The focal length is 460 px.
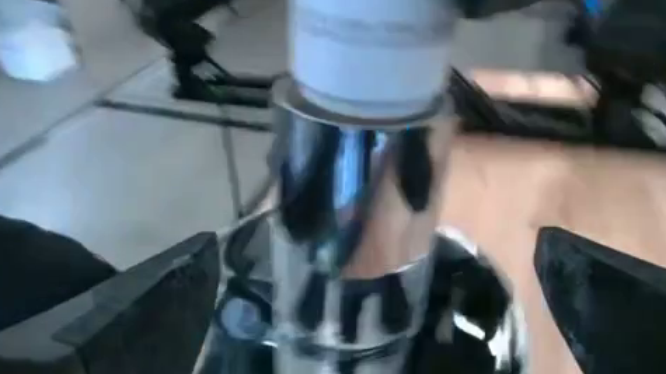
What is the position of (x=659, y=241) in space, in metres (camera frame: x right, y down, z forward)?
(0.301, 0.050, 0.411)

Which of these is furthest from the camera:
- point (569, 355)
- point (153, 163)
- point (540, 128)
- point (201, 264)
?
point (153, 163)

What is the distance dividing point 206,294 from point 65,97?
2.934 meters

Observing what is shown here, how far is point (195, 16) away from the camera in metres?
0.671

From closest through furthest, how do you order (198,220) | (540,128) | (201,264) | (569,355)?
(201,264) < (569,355) < (540,128) < (198,220)

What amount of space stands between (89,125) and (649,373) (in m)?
2.566

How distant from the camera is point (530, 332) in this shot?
356 millimetres

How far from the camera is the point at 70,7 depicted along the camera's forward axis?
120.67 inches

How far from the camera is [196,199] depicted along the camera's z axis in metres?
1.695

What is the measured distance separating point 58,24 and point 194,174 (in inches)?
70.18

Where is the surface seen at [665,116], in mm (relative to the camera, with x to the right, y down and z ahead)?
(370, -78, 494)

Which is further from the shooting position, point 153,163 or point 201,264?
point 153,163

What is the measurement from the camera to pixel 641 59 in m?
0.435

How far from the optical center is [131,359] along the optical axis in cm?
6.9

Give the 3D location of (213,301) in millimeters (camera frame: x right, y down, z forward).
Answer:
(-27, 26, 102)

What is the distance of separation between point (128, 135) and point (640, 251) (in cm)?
215.4

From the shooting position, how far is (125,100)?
2434 mm

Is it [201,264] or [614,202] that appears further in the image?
[614,202]

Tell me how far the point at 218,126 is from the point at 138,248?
0.770 metres

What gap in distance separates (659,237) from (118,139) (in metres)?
2.170

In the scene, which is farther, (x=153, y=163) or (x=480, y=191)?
(x=153, y=163)

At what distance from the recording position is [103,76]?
8.970ft

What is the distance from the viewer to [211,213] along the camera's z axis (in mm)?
1622
